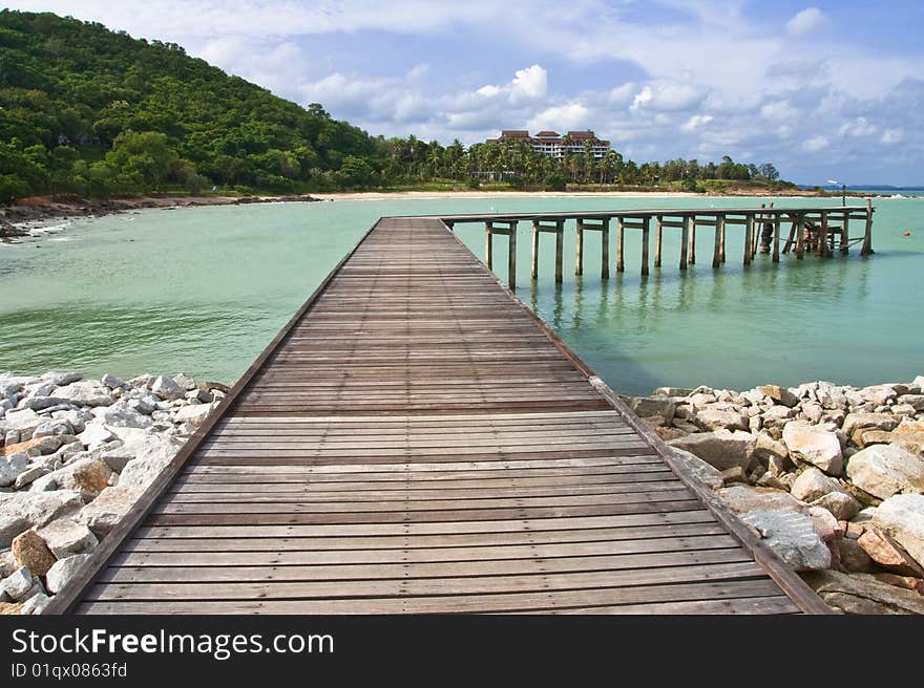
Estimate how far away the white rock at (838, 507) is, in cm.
564.5
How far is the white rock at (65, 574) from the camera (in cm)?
411.7
